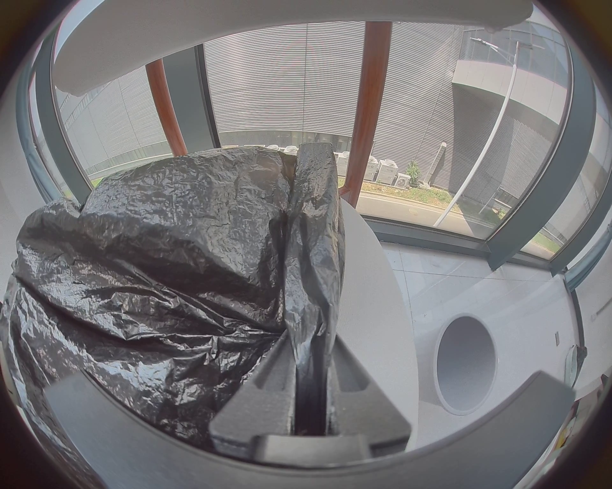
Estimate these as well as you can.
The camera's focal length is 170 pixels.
From the surface at x=370, y=164 to the surface at x=199, y=117 it is 60.9 centimeters.
Of the two, the surface at x=415, y=326 and the surface at x=456, y=268, the farther is the surface at x=456, y=268.
The surface at x=418, y=246 sits deeper in the scene than the surface at x=388, y=186, by 10.1 centimeters.
The camera is separated from the surface at x=370, y=164 by 53.3 centimeters.
Between the surface at x=415, y=326 and the surface at x=418, y=246, the distance is 37.3 centimeters.
The scene depth at the surface at x=442, y=131 is 37.8 centimeters.
Seen from the camera, the surface at x=199, y=117 lies at a depth of 39.6 centimeters.
The distance from the surface at x=442, y=131 to the surface at x=388, y=186 is 28.4 centimeters.
